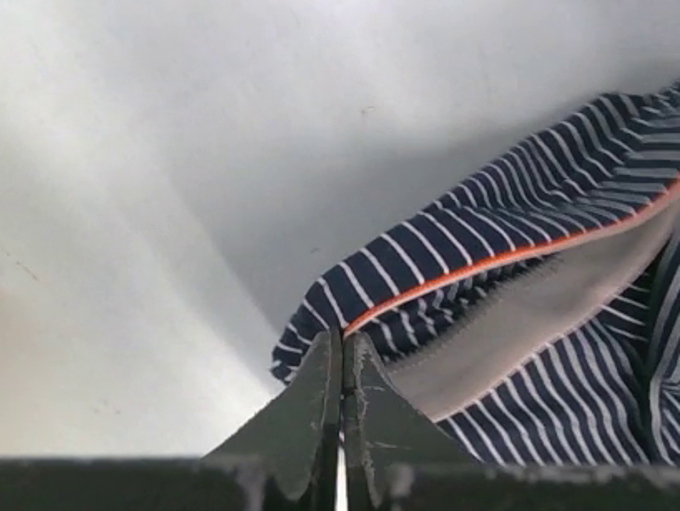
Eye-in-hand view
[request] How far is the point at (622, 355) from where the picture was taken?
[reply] 24.7 centimeters
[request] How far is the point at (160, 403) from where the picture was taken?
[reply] 23.9 centimeters
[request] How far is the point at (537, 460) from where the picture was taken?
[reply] 24.7 centimeters
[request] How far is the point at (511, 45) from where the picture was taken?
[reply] 24.2 centimeters
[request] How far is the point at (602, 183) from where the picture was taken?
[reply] 23.1 centimeters
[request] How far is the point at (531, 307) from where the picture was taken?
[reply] 22.3 centimeters
